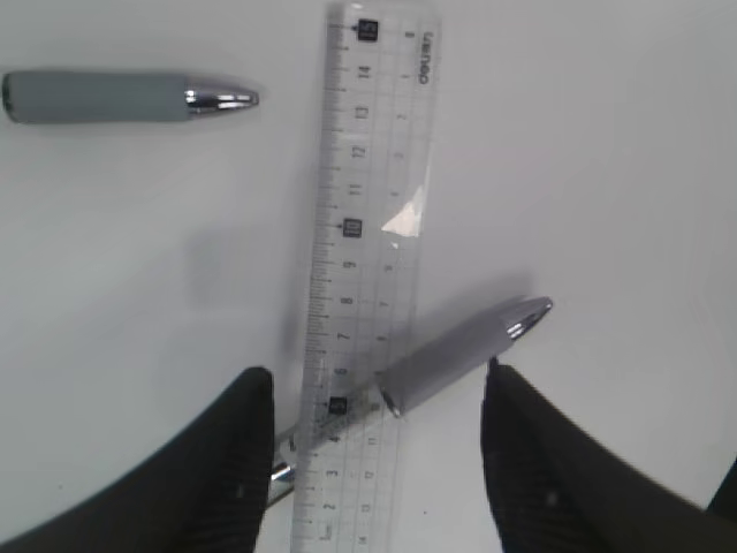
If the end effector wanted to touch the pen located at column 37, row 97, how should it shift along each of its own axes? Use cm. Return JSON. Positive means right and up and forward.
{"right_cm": -7.8, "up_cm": 6.0, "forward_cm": 3.4}
